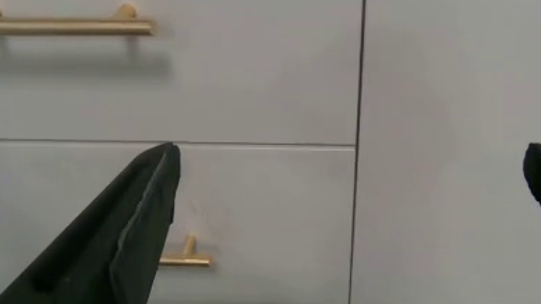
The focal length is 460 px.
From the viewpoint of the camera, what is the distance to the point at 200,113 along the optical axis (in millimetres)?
363

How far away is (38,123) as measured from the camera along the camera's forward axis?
15.00 inches

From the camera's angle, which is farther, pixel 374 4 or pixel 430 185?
pixel 430 185

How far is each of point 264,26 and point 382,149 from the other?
5.56 inches

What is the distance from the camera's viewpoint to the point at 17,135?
393 millimetres

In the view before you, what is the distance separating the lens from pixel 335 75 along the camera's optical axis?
1.073ft

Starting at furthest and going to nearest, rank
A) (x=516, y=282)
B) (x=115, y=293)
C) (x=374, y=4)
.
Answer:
(x=516, y=282) > (x=374, y=4) > (x=115, y=293)

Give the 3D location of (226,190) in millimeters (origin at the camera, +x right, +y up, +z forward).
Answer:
(-38, -35, 417)

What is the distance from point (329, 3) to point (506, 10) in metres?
0.114

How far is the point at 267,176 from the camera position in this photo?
0.402 meters

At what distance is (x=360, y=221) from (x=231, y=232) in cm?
12.7

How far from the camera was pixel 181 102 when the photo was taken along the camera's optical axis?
35.7 cm

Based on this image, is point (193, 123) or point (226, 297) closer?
point (193, 123)

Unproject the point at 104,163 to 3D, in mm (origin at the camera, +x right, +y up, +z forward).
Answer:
(-139, -11, 405)

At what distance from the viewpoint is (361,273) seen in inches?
19.40

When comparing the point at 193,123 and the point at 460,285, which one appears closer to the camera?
the point at 193,123

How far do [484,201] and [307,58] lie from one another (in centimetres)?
22.2

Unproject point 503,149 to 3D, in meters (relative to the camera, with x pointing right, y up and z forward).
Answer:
(0.193, 0.002, 0.362)

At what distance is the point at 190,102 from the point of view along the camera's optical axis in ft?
1.168

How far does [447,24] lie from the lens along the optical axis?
0.961 feet

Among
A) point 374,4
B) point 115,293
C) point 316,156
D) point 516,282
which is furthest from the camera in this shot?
point 516,282

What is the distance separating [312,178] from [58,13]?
0.730 feet

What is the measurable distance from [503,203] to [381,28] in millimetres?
220
